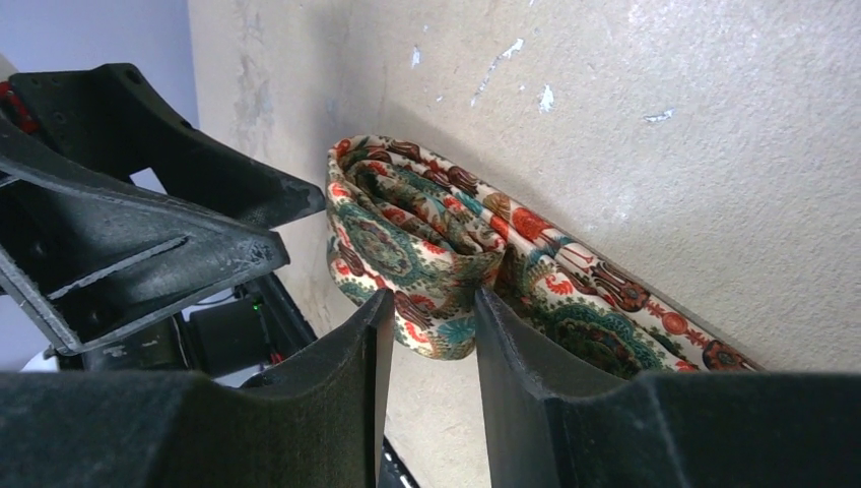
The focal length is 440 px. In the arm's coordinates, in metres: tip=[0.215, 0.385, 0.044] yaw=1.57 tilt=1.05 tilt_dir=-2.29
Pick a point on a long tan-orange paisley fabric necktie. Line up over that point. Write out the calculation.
Long tan-orange paisley fabric necktie: at (406, 234)
Spot straight below the gripper: (434, 296)
Gap right in the image ≈ -0.009 m
Gap up in the image ≈ 0.021 m
Image right, in the arm's axes = (cos(yaw), sin(yaw)) = (cos(1.57), sin(1.57)) = (0.001, 1.000)
Image up, in the arm's axes = (-sin(yaw), cos(yaw)) = (-1.000, 0.001)
Move = gap right × image right + gap up × image up = -0.009 × (0.001, 1.000) + 0.021 × (-1.000, 0.001) = (-0.021, -0.009) m
Target = tip + move = (0.215, 0.385) + (-0.021, -0.009) = (0.194, 0.376) m
Distance to move = √((-0.021)² + (-0.009)²) = 0.023 m
Lined up already (within 0.02 m)? 0.023 ≥ 0.02, so no
